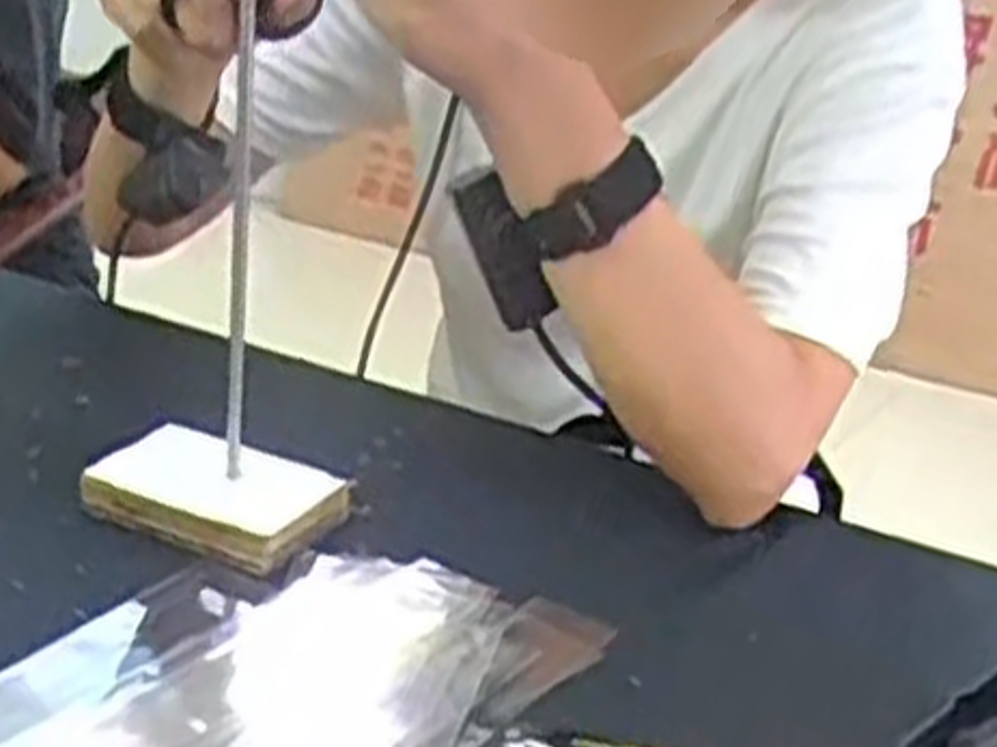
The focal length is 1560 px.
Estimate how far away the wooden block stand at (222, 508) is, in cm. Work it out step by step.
Opposite edges: (108, 454), (325, 534)
Real size ~ 10.2 cm
Size in the image = sqrt((325 - 108)**2 + (534 - 454)**2) = 231 px
Distance from the camera = focal length * real size / size in the image = 1560 * 10.2 / 231 = 68.9 cm
